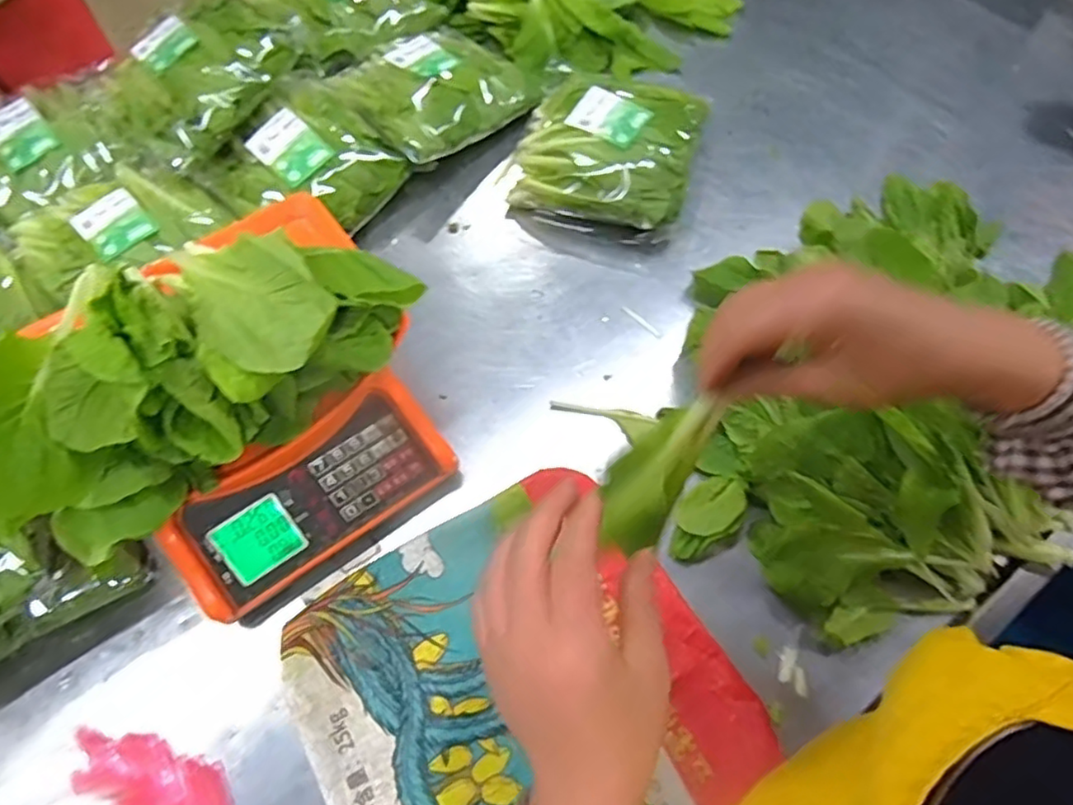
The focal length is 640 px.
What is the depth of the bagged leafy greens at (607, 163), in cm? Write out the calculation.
Edge pixels: (516, 145), (688, 186)
Physical size ~ 20.7 cm
Size in pixels = sqrt((688 - 516)**2 + (186 - 145)**2) = 177 px
Distance from the camera = focal length * physical size / size in pixels = 640 * 20.7 / 177 = 74.8 cm
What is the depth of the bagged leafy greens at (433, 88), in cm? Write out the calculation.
Edge pixels: (327, 81), (538, 102)
Physical size ~ 26.2 cm
Size in pixels = sqrt((538 - 327)**2 + (102 - 81)**2) = 212 px
Distance from the camera = focal length * physical size / size in pixels = 640 * 26.2 / 212 = 79.1 cm
